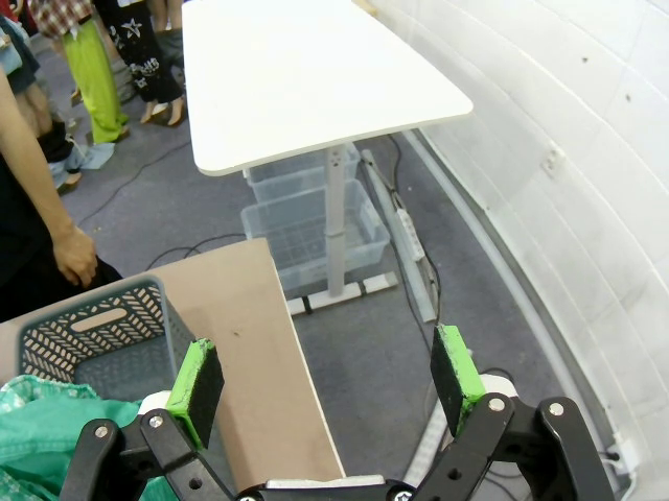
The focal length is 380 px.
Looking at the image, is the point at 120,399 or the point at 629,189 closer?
the point at 120,399

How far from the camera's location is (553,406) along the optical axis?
0.084 m

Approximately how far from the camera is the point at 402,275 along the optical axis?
1547 millimetres

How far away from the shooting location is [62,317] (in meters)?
0.366

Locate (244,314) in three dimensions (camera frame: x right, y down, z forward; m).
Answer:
(-0.119, 0.074, 0.491)

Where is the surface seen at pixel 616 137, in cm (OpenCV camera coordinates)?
(78.4, -33.9, 81.6)

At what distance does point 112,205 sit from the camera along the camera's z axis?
6.019 ft

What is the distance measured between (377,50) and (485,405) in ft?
3.194

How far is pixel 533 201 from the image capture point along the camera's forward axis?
4.189 ft

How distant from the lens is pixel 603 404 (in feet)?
3.583

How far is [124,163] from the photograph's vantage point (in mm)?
2023

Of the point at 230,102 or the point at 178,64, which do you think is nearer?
the point at 230,102

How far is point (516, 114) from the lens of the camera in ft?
3.950

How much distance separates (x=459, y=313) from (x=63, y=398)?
139.6cm

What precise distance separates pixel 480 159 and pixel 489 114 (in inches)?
8.92

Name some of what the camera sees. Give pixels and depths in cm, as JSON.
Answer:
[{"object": "bottoms", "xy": [43, 438], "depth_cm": 21.9}, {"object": "basket", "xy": [95, 324], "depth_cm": 40.3}]

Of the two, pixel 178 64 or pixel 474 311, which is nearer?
pixel 474 311

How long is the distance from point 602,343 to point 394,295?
825 millimetres
